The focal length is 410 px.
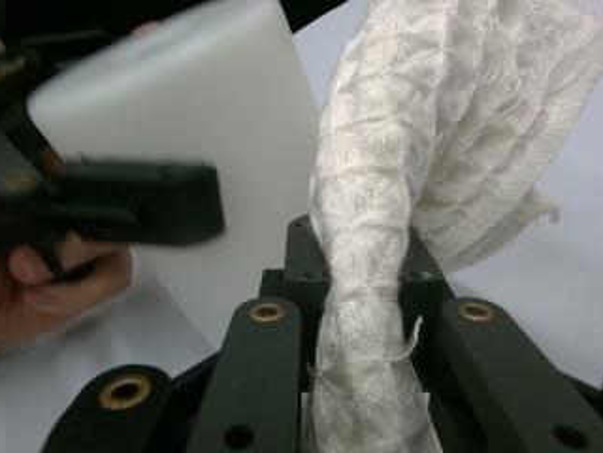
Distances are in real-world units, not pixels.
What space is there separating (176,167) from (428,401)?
0.081 metres

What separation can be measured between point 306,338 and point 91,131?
90 mm

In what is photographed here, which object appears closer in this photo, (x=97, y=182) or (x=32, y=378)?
(x=97, y=182)

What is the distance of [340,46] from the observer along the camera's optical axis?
0.440 meters

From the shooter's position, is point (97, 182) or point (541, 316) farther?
point (541, 316)

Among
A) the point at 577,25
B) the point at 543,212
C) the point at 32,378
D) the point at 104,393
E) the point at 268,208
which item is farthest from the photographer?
the point at 32,378

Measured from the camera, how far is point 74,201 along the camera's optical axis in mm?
107

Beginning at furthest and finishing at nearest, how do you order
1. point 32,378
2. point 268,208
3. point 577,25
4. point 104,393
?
point 32,378 → point 268,208 → point 577,25 → point 104,393

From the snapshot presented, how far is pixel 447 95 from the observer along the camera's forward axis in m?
0.089

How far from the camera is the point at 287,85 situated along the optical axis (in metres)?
0.136

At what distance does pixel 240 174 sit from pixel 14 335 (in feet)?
0.497

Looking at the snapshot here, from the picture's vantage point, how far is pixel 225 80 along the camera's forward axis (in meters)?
0.125

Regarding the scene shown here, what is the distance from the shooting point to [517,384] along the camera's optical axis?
0.054m

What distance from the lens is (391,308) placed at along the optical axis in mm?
76

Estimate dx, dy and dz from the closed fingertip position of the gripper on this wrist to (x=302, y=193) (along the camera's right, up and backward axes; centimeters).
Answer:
(-1.2, 1.9, -3.8)

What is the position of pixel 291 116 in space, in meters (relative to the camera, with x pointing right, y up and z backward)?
(-0.003, 0.038, -0.140)

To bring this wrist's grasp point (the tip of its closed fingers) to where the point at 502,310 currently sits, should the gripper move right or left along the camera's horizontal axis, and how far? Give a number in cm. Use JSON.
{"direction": "right", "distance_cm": 2.3}

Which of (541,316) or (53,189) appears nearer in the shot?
(53,189)

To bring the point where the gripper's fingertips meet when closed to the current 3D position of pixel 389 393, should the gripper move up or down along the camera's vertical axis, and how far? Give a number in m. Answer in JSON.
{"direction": "down", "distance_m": 0.022}

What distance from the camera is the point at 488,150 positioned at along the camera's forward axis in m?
0.101

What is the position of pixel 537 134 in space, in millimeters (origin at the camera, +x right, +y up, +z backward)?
(58, 22, -98)

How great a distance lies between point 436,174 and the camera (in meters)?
0.105

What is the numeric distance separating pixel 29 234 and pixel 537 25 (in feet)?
0.449

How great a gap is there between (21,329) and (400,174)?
0.203 m

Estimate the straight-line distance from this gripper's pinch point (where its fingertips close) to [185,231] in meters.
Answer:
0.044

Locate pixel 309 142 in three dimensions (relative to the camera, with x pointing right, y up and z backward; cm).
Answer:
(0.3, 3.0, -14.6)

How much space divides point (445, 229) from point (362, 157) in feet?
0.139
